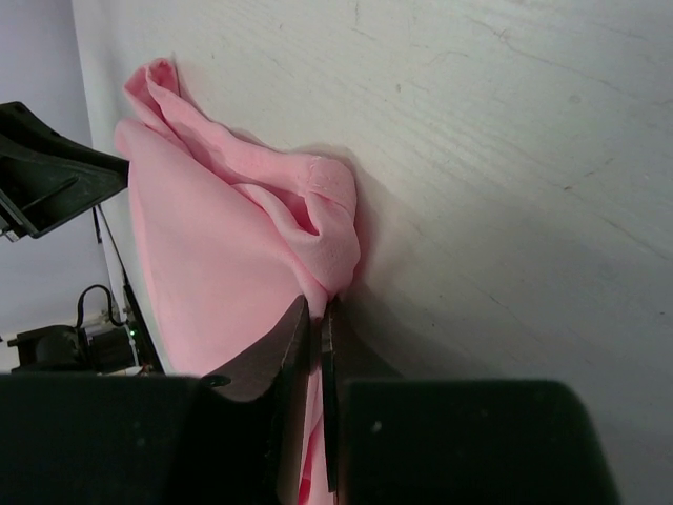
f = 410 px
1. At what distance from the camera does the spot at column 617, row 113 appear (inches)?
Somewhere near 2.6 inches.
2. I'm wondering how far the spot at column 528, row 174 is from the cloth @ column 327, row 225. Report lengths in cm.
I'd say 5.8 centimetres.
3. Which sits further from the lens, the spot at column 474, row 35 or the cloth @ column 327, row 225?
It would be the cloth @ column 327, row 225.
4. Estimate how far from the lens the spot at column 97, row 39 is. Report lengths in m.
Looks like 0.442 metres.
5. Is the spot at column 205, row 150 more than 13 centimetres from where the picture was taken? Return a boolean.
True
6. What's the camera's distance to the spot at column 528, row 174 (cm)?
8.1 centimetres, roughly.
